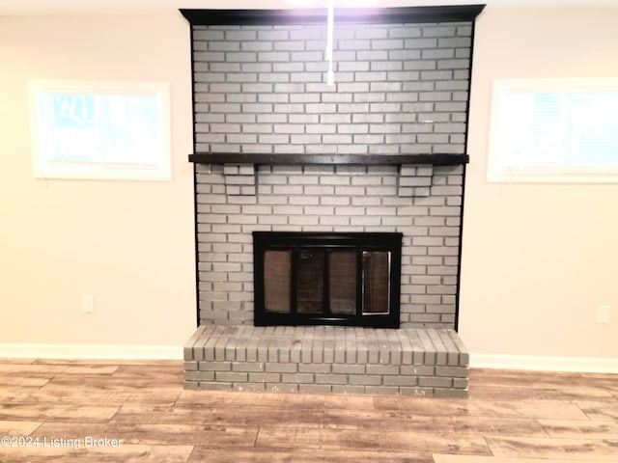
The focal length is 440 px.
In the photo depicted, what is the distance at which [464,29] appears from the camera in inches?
109

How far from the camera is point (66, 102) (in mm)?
3004

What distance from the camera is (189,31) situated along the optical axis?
9.38 ft

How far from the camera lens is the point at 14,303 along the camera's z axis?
3.15 m

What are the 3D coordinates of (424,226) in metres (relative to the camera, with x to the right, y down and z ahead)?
(0.78, -0.04, 2.96)

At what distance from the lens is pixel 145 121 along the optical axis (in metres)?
3.01

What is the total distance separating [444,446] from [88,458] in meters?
1.73

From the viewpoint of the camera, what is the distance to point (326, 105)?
113 inches

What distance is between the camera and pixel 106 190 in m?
3.02

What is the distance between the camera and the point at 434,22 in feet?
9.07

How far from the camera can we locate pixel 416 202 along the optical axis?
2936 mm

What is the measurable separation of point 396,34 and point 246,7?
961 mm

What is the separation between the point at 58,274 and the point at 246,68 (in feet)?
6.44

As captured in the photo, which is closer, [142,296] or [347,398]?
[347,398]

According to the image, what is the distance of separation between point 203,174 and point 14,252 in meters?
1.47

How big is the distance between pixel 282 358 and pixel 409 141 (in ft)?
5.32

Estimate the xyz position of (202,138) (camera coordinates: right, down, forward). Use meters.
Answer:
(-0.72, -0.63, 2.94)

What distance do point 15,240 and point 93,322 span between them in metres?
0.79

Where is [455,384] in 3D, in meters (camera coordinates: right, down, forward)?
(0.89, 0.93, 2.65)
